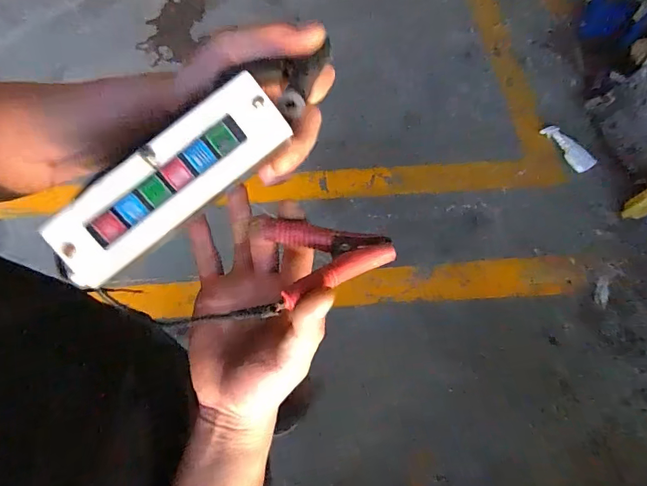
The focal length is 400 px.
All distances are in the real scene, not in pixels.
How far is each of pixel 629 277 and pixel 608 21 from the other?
1.332m

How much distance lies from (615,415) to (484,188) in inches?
35.17

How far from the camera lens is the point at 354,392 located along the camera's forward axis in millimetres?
1387

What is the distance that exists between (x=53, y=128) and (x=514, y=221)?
1.566 metres

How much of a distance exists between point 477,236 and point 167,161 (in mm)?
1542

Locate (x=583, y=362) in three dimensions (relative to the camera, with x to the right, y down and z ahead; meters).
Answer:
(0.888, 0.405, 1.411)

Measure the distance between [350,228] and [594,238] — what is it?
0.973 metres

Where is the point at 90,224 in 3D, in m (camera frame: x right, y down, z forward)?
(-0.128, -0.010, 0.219)

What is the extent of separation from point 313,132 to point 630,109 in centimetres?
183.1

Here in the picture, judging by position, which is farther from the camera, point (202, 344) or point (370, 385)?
point (370, 385)

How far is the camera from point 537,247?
153.6 cm

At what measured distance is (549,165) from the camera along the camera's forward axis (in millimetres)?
1751

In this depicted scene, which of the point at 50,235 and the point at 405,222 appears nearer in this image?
the point at 50,235

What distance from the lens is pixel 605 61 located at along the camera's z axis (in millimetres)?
1991

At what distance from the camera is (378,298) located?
1494 mm

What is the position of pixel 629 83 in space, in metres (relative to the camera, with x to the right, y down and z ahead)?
(1.198, -0.626, 1.574)

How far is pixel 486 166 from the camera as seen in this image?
65.44 inches

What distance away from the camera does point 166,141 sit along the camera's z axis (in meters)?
0.217

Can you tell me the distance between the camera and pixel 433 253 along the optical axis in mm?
1624

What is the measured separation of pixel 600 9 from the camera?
2.003 metres

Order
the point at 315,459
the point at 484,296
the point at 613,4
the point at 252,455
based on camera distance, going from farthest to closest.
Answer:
the point at 613,4 > the point at 484,296 > the point at 315,459 > the point at 252,455

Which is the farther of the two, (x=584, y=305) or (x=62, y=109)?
(x=584, y=305)

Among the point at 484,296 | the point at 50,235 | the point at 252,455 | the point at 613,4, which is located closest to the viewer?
the point at 50,235
